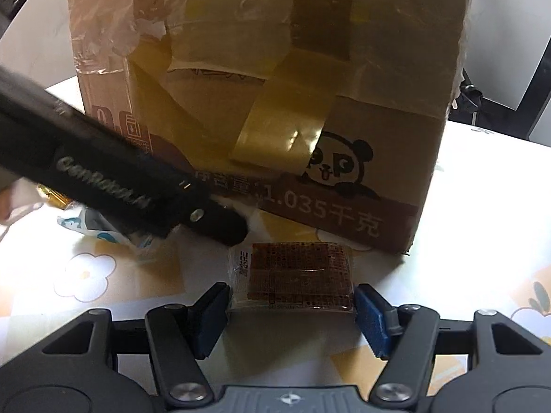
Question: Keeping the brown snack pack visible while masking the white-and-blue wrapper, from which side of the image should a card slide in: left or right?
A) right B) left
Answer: B)

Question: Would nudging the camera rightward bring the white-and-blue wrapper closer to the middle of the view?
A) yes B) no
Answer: B)

